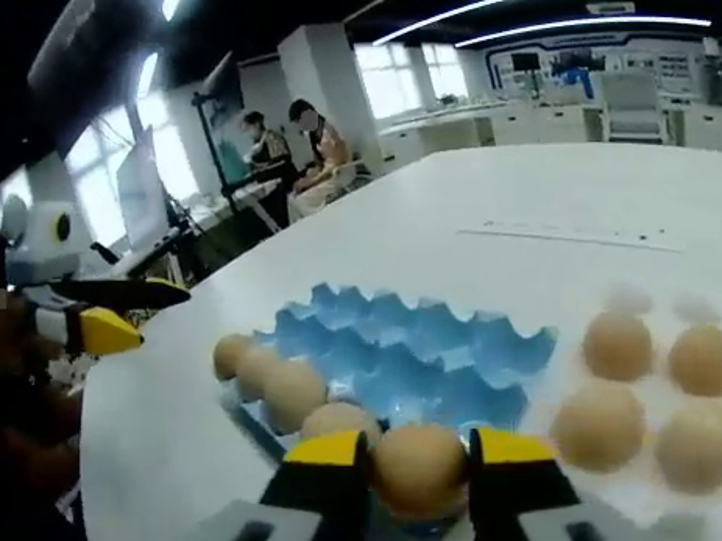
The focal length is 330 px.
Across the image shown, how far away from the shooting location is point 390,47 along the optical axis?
5.21 meters

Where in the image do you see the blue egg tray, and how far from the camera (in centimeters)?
(384, 345), 20.1 centimeters

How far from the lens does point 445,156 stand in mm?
972

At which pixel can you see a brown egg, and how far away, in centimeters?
(418, 470), 9.5 centimeters

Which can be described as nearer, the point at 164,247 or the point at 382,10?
the point at 164,247

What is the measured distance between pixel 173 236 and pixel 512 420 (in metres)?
0.69

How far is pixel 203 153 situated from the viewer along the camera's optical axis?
4.01 meters

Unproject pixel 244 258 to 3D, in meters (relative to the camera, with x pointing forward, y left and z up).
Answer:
(0.656, 0.246, 0.026)

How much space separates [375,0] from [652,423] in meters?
4.69

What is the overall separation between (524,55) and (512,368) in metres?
5.90

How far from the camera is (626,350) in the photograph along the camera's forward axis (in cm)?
11.6

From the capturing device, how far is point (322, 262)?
1.560 ft

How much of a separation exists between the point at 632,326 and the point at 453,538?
0.425 ft

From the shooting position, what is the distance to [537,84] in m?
4.26

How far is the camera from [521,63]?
4120mm

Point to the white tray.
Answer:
(696, 532)

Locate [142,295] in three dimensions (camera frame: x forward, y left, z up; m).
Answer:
(0.265, 0.214, -0.022)

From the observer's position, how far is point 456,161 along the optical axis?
85.1 cm

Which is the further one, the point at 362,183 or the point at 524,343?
the point at 362,183

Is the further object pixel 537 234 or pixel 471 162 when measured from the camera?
pixel 471 162
